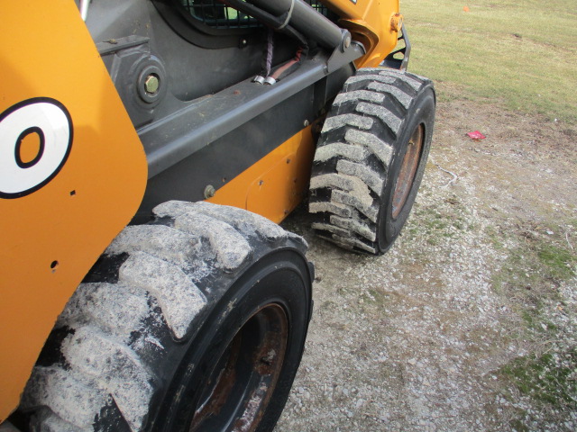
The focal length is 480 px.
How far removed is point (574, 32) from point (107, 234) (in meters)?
10.1

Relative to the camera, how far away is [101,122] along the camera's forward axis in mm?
1022

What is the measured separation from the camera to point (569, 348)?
2.30 m

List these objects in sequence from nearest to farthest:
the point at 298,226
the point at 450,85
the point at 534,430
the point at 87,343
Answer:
the point at 87,343
the point at 534,430
the point at 298,226
the point at 450,85

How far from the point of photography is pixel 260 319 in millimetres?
1542

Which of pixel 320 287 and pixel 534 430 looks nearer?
pixel 534 430

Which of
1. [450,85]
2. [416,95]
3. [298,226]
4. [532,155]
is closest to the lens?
[416,95]

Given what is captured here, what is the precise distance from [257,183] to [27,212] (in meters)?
1.30

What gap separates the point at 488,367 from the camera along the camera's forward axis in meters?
2.18

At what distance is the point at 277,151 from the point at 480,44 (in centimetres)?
673

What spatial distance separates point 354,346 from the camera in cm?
223

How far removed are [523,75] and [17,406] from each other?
22.4ft

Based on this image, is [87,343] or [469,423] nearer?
[87,343]

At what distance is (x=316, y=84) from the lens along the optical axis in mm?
2449

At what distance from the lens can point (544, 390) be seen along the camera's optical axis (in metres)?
2.10

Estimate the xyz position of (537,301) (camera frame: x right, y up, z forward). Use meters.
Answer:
(1.33, -0.46, 2.56)

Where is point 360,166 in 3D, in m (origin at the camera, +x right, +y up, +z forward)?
(0.34, 0.23, 2.24)

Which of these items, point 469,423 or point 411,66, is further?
point 411,66

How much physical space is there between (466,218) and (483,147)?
1323 millimetres

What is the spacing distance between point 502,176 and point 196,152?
2.89 meters

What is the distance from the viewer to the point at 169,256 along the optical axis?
117 centimetres

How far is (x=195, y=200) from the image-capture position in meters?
1.74

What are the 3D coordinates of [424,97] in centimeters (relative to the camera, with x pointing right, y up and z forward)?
(74, 65, 262)
